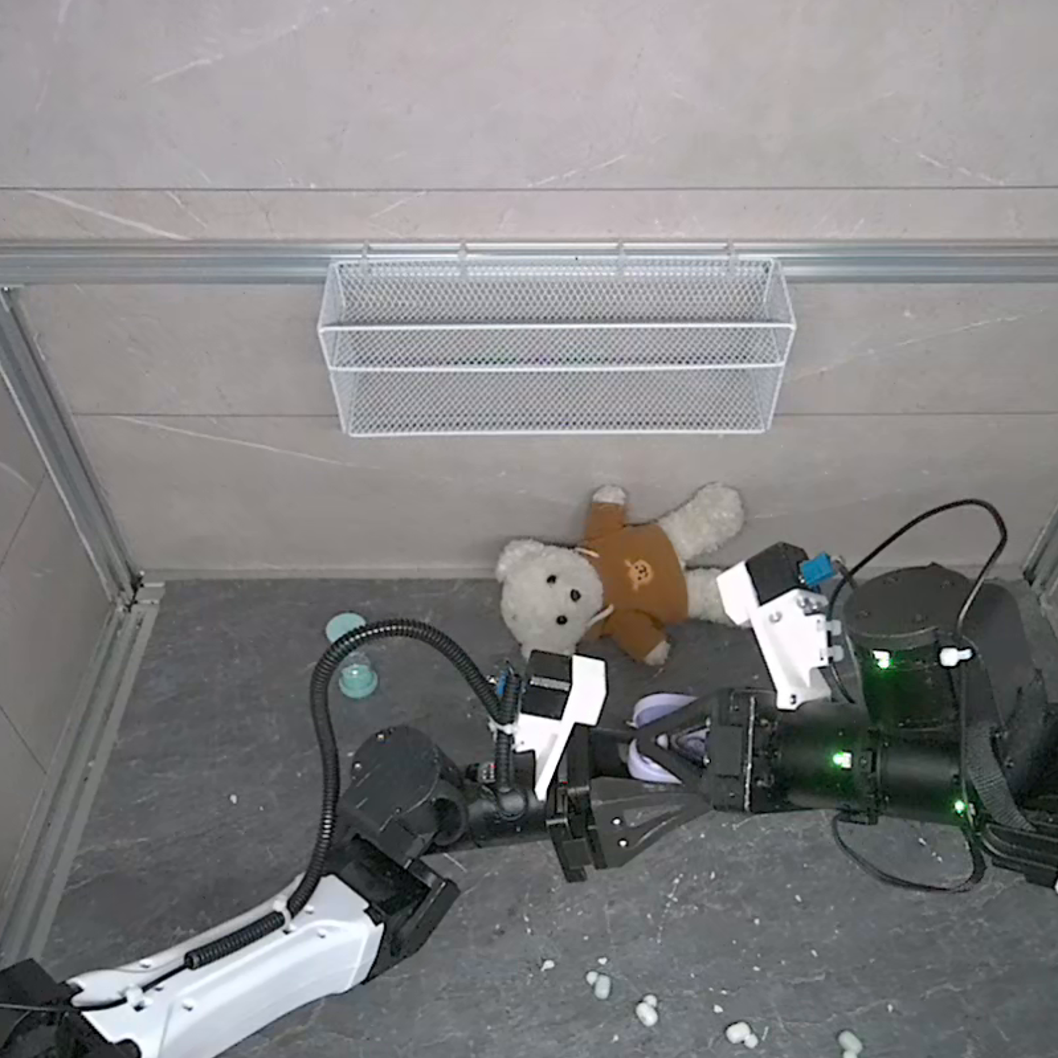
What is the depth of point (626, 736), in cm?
63.2
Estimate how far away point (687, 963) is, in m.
0.915
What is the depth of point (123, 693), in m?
1.136
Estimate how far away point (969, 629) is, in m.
0.395
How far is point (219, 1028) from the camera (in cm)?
50.0
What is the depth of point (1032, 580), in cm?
126.1
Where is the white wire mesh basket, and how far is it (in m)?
(395, 339), 0.919 m
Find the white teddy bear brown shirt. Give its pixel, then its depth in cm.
(554, 597), 108.9 cm
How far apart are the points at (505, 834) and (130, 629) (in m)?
0.779
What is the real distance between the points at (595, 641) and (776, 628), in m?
0.613
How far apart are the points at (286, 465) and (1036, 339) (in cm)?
83.6
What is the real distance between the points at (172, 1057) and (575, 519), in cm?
84.2
